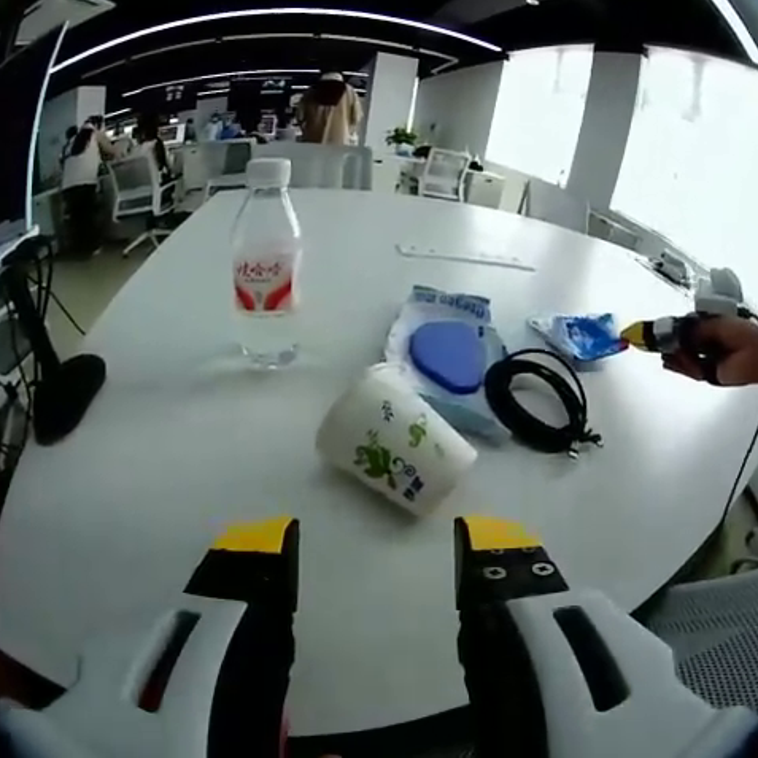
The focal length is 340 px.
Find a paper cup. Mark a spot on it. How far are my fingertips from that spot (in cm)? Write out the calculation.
Where the fingertips would meet: pixel (370, 504), depth ≈ 12.4 cm
Paper cup: pixel (383, 436), depth ≈ 18.0 cm
Ahead = object depth − fingertip depth = 18.0 − 12.4 = 5.6 cm
Right of the fingertips ≈ 0.6 cm
Down from the fingertips ≈ -1.7 cm
Total distance = √(ahead² + right² + down²) = √(5.6² + 0.6² + (-1.7)²) = 5.9 cm
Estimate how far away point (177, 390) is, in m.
0.249
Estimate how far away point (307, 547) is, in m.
0.175
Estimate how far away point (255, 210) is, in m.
0.200
